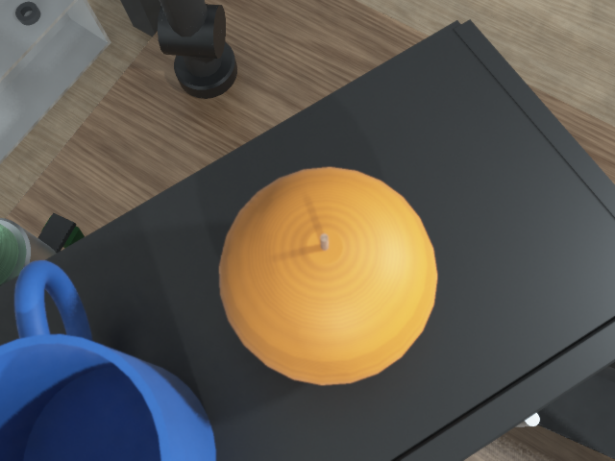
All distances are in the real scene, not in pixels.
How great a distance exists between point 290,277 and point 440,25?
1.78 metres

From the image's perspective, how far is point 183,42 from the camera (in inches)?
34.68

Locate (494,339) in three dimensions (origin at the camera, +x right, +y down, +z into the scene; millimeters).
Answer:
(79, 46, 270)

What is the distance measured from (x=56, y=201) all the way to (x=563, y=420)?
792 mm

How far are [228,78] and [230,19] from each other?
13.6cm

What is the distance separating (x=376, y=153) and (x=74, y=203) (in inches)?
30.22

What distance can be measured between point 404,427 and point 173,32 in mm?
750

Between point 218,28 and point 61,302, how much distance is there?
2.360 ft

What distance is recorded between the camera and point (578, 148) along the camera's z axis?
0.966ft

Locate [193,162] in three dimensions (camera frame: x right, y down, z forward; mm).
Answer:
(-179, -106, 968)

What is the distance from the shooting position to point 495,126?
300 mm

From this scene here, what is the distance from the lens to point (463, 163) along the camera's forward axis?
0.29m

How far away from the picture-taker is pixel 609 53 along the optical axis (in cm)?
177.7

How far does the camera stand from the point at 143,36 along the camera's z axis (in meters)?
1.87

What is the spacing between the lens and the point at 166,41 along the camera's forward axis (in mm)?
883

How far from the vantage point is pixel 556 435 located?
0.82m

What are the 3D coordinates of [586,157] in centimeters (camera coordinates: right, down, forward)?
(12.8, -3.3, 29.3)

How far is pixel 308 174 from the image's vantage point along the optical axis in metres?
0.23
